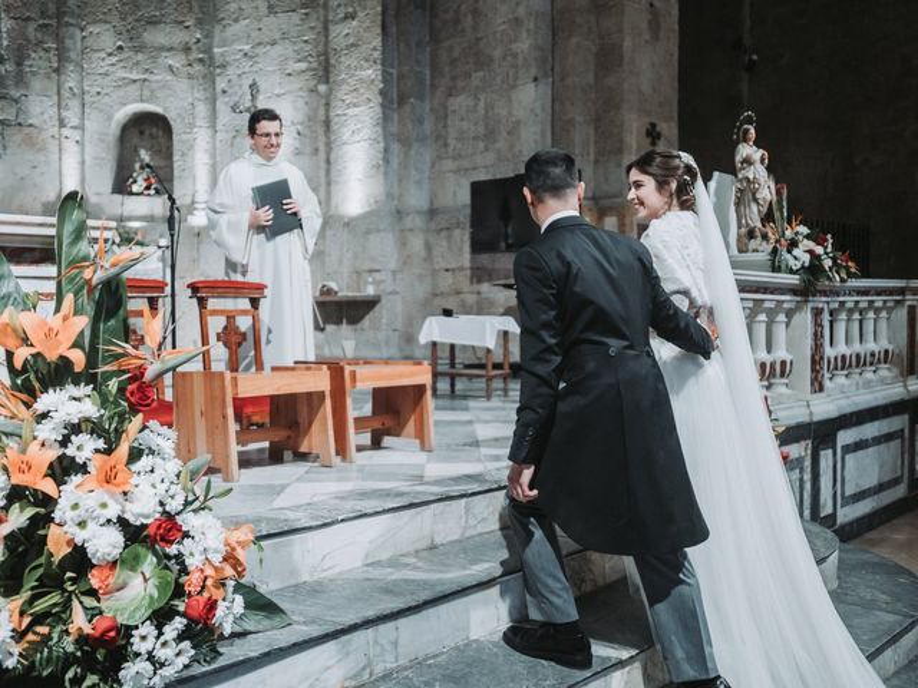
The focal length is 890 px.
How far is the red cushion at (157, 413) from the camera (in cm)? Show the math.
Edges: (142, 412), (173, 412)
Actual size ≈ 15.3 cm
Size in the image = 173 − 142 = 31 px
Distance = focal length × actual size / size in the image = 890 × 15.3 / 31 = 439.3 cm
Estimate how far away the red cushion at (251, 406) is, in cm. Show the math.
Edges: (233, 406), (270, 404)
Actual size ≈ 18.4 cm
Size in the image = √((270 − 233)² + (406 − 404)²) = 37 px
Distance = focal length × actual size / size in the image = 890 × 18.4 / 37 = 442.6 cm
